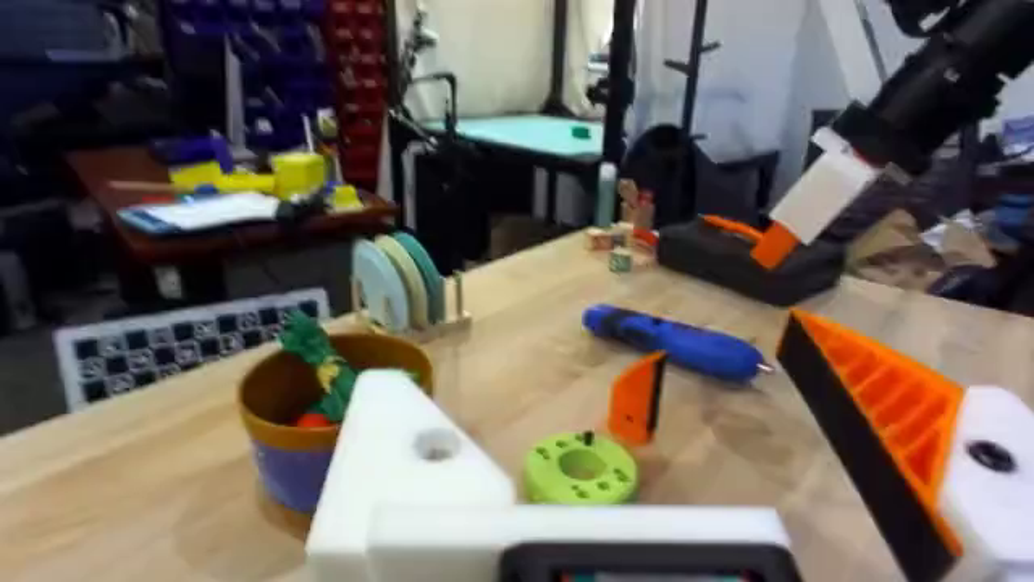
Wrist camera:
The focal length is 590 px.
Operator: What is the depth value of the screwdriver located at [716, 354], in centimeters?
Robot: 60.6 cm
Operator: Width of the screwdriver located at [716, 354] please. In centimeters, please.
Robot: 4.2 cm
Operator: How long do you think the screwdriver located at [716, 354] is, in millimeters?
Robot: 212 mm
